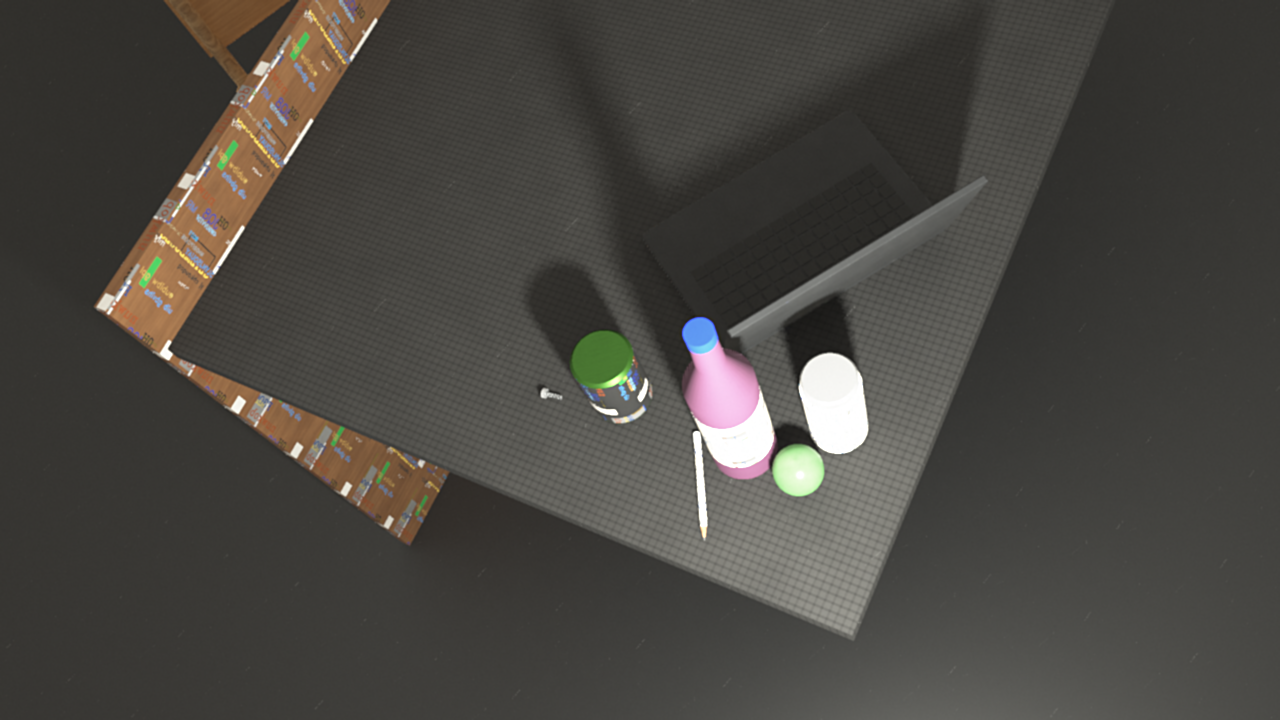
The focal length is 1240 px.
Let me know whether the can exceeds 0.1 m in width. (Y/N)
N
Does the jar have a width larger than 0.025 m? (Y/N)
Y
